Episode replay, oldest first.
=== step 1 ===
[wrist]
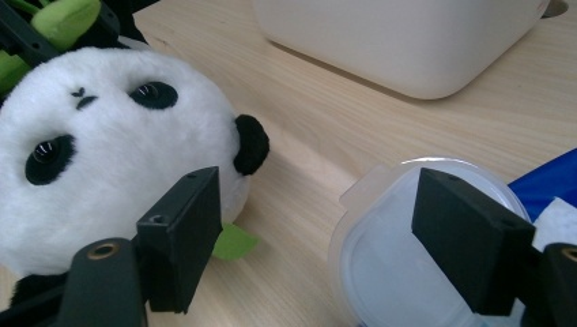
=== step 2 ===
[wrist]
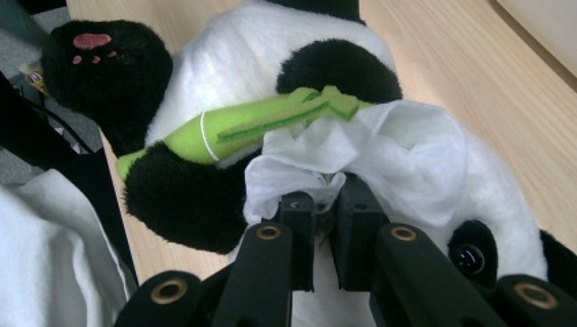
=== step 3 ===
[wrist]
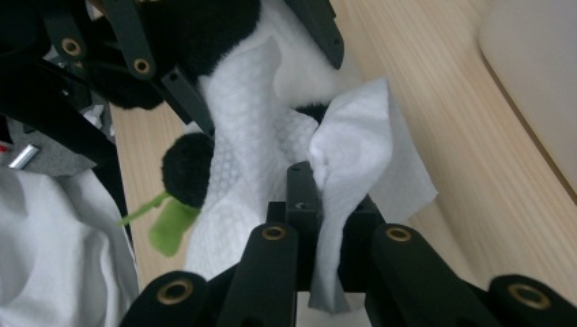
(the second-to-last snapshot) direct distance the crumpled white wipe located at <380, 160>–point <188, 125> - 7.2 centimetres
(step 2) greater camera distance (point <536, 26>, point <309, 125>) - point <536, 26>
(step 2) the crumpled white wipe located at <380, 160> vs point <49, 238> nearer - the crumpled white wipe located at <380, 160>
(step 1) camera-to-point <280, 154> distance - 22.8 centimetres
